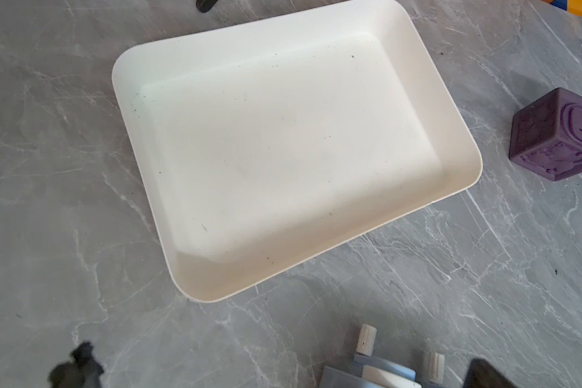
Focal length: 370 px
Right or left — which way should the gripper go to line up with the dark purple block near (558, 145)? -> right
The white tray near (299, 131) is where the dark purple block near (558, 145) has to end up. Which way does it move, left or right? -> left
